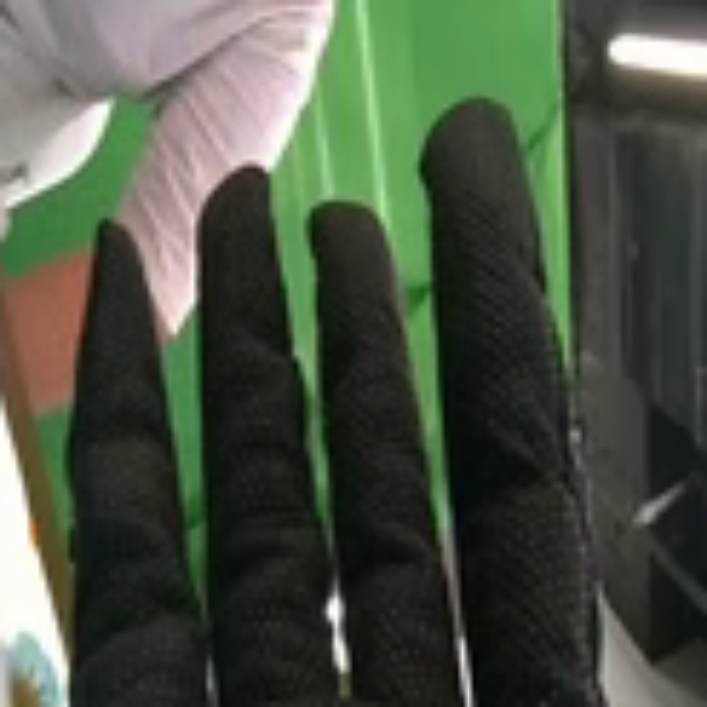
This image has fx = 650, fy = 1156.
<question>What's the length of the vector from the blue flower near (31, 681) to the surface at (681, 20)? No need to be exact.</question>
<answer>2.21 m</answer>
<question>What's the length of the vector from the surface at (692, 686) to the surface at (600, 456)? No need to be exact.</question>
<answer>0.66 m</answer>
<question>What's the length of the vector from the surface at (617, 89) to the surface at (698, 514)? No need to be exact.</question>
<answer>0.98 m</answer>
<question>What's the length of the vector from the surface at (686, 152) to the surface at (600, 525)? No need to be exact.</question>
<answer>1.35 m</answer>
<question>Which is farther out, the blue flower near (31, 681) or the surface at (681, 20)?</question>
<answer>The surface at (681, 20)</answer>
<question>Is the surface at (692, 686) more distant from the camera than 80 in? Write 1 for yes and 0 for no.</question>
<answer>1</answer>
